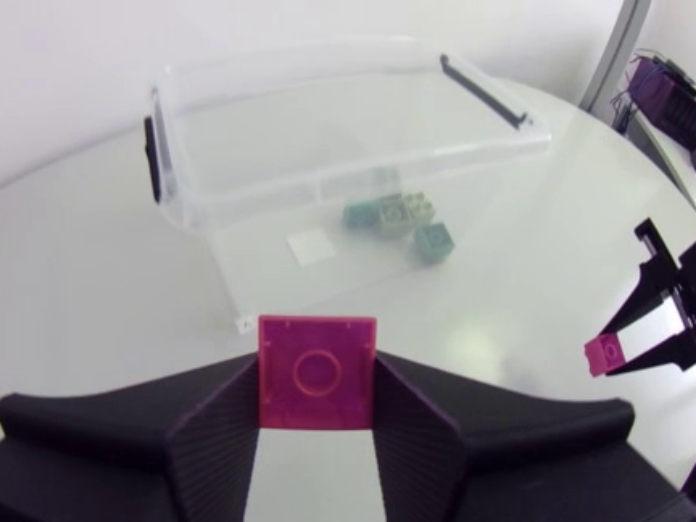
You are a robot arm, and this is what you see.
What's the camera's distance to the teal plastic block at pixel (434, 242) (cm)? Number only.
32
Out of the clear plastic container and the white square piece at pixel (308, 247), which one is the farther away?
clear plastic container
